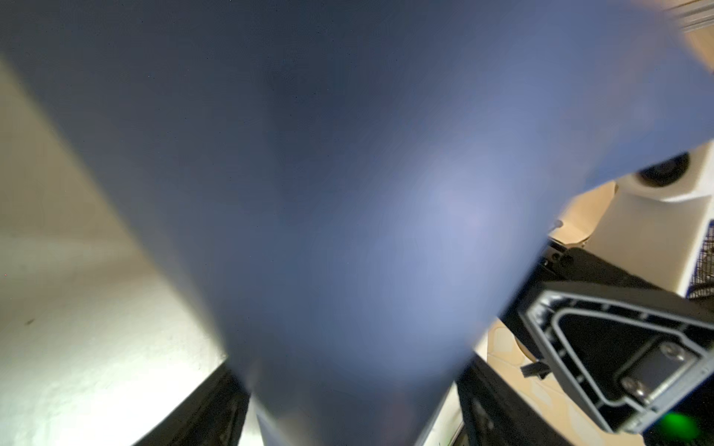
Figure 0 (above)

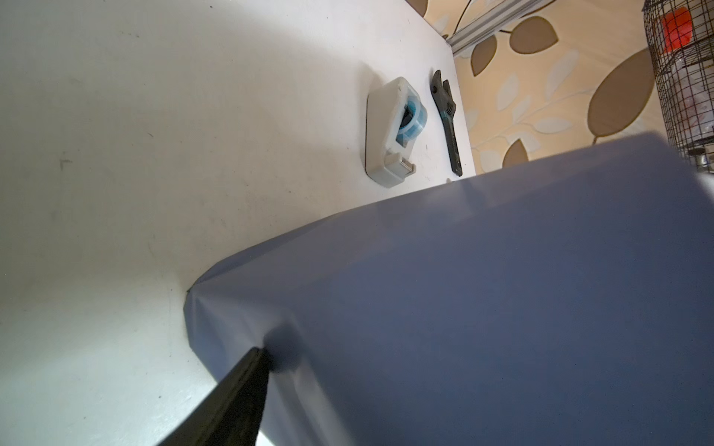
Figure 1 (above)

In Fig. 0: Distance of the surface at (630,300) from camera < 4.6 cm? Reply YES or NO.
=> NO
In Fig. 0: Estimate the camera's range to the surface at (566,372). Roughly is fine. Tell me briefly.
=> 11 cm, roughly.
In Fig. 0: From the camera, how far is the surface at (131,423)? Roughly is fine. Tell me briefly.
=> Its depth is about 11 cm.
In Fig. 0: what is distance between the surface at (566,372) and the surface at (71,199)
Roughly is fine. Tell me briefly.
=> I get 22 cm.
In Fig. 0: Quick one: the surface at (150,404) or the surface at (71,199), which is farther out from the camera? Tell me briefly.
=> My answer is the surface at (150,404).
